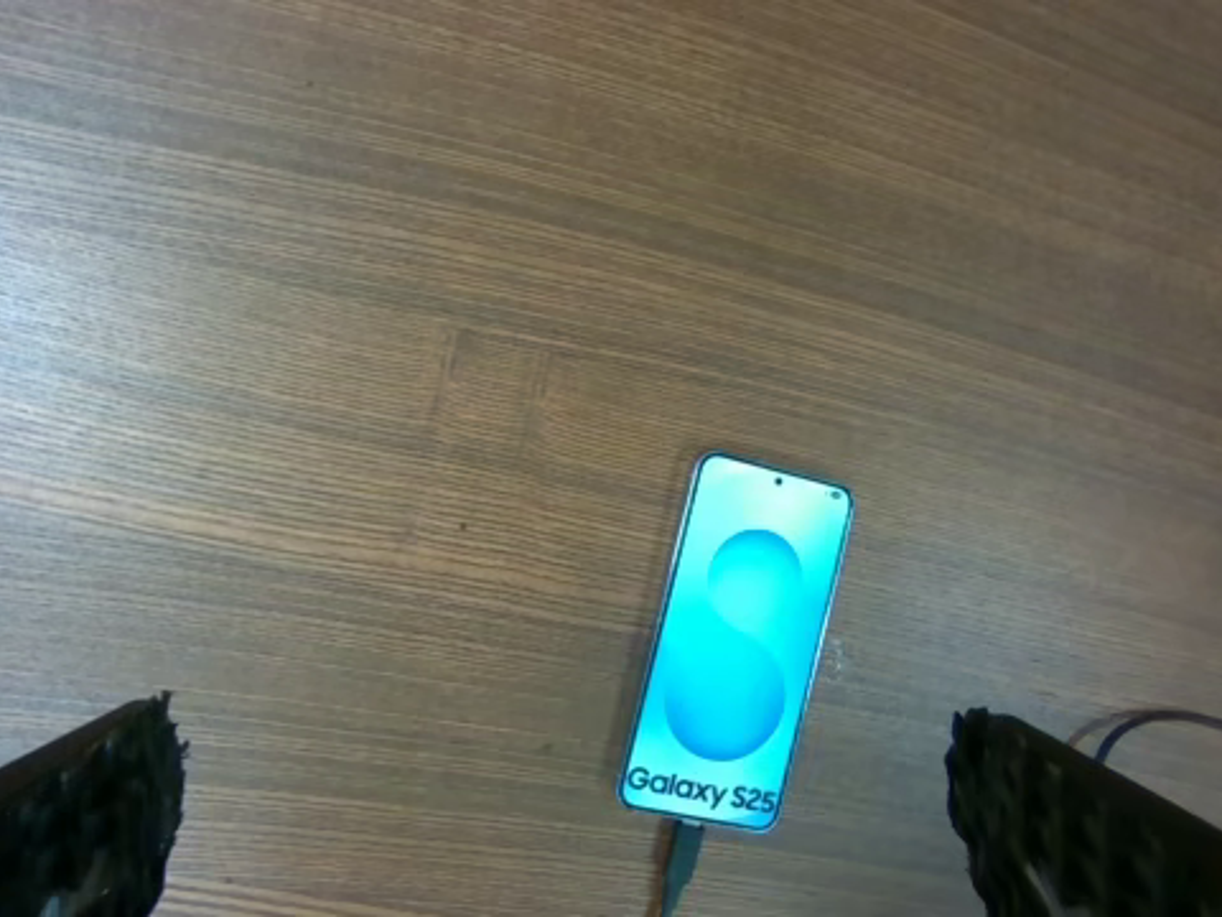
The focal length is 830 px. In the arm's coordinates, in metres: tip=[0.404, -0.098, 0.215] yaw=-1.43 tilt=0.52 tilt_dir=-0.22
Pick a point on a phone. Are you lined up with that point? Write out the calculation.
Phone: at (765, 533)
Spot straight below the gripper: (461, 560)
Offset right in the image ~ 0.122 m
Offset up in the image ~ 0.011 m
Image right, in the arm's axes = (cos(yaw), sin(yaw)) = (cos(-1.43), sin(-1.43)) = (0.140, -0.990)
Image up, in the arm's axes = (-sin(yaw), cos(yaw)) = (0.990, 0.140)
Move = offset right * image right + offset up * image up = 0.122 * (0.140, -0.990) + 0.011 * (0.990, 0.140) = (0.028, -0.119) m
Target = tip + move = (0.404, -0.098) + (0.028, -0.119) = (0.432, -0.217) m
Distance to move = sqrt(0.028**2 + (-0.119)**2) = 0.122 m
Lined up (within 0.02 m)? 0.122 >= 0.02, so no
